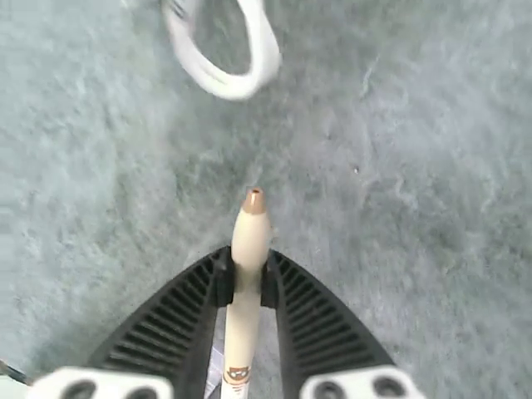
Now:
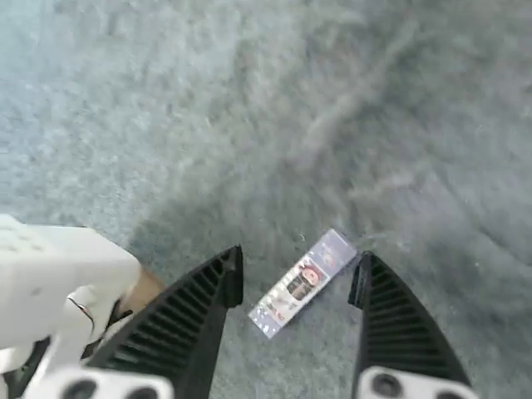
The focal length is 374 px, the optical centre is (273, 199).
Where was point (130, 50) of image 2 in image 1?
[13, 180]
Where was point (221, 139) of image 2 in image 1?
[112, 261]
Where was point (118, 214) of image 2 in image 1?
[20, 340]
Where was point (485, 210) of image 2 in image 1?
hidden
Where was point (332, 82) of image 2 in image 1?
[202, 210]
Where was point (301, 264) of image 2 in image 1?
hidden
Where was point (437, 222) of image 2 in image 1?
hidden
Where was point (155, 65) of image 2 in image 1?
[40, 195]
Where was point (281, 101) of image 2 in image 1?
[161, 227]
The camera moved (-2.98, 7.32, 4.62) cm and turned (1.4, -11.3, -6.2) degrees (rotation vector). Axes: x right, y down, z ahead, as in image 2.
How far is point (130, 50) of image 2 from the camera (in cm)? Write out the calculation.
Same point in image 1: (13, 180)
Lens distortion: small
Corrected for the turn = (13, 180) rotated by (-1.4, 11.3, 6.2) degrees = (113, 169)
Parallax in y = 169 - 50 = 119 px
Pixels from centre = 169 - 199 = -30 px
Depth = (focal length * move down - pixels from centre * move ahead) / parallax = (374 * 7.32 - (-30) * 4.62) / 119 = (2737.68 - (-138.6)) / 119 = 2876.28 / 119 = 24.2 cm
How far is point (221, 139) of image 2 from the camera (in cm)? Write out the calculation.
Same point in image 1: (112, 261)
Lens distortion: small
Corrected for the turn = (112, 261) rotated by (-1.4, 11.3, 6.2) degrees = (187, 253)
Parallax in y = 253 - 139 = 114 px
Pixels from centre = 253 - 199 = 54 px
Depth = (focal length * move down - pixels from centre * move ahead) / parallax = (374 * 7.32 - 54 * 4.62) / 114 = (2737.68 - 249.48) / 114 = 2488.2 / 114 = 21.8 cm
